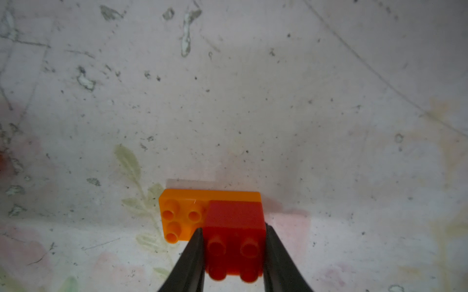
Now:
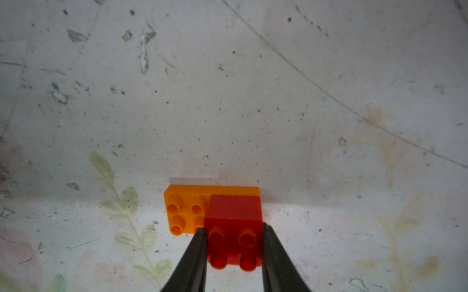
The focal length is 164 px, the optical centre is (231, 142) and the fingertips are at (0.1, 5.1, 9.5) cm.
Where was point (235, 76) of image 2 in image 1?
[287, 62]
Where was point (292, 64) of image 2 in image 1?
[352, 50]
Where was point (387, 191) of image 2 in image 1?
[442, 192]
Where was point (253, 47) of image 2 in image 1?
[311, 30]
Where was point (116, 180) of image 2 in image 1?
[143, 176]
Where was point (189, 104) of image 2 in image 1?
[232, 93]
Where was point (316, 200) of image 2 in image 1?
[363, 201]
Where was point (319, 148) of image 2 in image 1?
[373, 144]
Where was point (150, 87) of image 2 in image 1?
[190, 73]
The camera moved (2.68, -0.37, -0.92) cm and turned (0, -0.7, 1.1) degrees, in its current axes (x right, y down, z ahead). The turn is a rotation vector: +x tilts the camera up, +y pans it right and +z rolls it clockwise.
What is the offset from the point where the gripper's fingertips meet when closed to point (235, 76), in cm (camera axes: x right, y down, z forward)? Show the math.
In image 1: (287, 62)
Lens distortion: small
Corrected for the turn = (287, 62) rotated by (0, 0.7, -1.1) degrees = (288, 61)
Disparity in x = 288 − 235 = 53 px
Pixels from centre = 288 − 231 = 57 px
Depth = (focal length × move right − pixels from centre × move ahead) / disparity = (164 × 2.68 − 57 × (-0.92)) / 53 = (439.52 − (-52.44)) / 53 = 491.96 / 53 = 9.3 cm
Right of the camera ≈ 0.2 cm
Down from the camera ≈ -3.5 cm
Offset = (right, down, depth) − fingertips = (0.2, -3.5, 9.3) − (0.1, 5.1, 9.5) = (0.1, -8.6, -0.2) cm
Would closing now pinch that exact spot? no
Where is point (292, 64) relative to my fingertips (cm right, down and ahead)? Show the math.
In image 1: (352, 50)
Lens distortion: small
Corrected for the turn = (352, 50) rotated by (0, 0.7, -1.1) degrees = (353, 47)
Disparity in x = 353 − 292 = 61 px
Pixels from centre = 353 − 231 = 122 px
Depth = (focal length × move right − pixels from centre × move ahead) / disparity = (164 × 2.68 − 122 × (-0.92)) / 61 = (439.52 − (-112.24)) / 61 = 551.76 / 61 = 9.0 cm
Right of the camera ≈ 3.3 cm
Down from the camera ≈ -4.1 cm
Offset = (right, down, depth) − fingertips = (3.3, -4.1, 9.0) − (0.1, 5.1, 9.5) = (3.2, -9.2, -0.5) cm
Would closing now pinch that exact spot? no
